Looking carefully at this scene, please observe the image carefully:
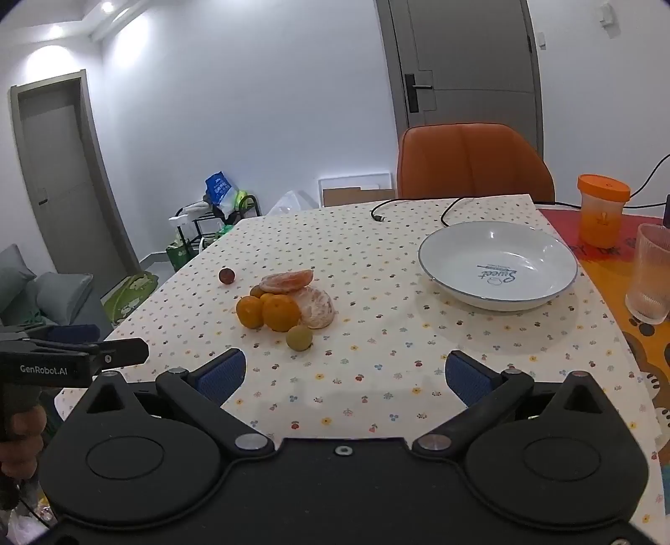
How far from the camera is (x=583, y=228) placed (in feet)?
1.37

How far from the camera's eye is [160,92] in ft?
5.77

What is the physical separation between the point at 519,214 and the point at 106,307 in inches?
109.61

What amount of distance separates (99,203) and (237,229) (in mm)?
2455

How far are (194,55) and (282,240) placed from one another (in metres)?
2.00

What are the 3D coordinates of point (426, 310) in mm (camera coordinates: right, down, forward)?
(93, 37, 346)

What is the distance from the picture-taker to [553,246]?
1.174ft

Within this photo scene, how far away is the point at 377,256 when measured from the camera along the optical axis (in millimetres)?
469

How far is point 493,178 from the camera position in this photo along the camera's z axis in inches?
30.59

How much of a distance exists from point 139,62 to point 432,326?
2.78m

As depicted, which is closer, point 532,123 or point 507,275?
point 507,275

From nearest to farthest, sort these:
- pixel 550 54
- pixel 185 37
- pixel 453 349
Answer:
pixel 453 349 < pixel 550 54 < pixel 185 37

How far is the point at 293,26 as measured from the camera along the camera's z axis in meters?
1.42

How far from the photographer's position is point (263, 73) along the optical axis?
1613mm

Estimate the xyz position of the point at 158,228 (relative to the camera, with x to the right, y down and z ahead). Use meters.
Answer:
(-1.667, -0.439, 2.428)

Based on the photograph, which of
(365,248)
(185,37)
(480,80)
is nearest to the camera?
(365,248)

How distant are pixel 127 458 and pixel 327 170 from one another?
6.477ft

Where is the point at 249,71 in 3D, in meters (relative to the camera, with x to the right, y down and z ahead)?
(-0.606, -1.317, 1.616)

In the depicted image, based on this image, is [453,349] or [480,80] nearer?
[453,349]

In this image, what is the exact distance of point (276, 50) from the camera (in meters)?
1.52

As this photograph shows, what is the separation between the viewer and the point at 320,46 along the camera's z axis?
4.830 feet

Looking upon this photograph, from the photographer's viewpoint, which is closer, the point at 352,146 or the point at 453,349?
the point at 453,349

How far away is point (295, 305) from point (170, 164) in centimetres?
235.1
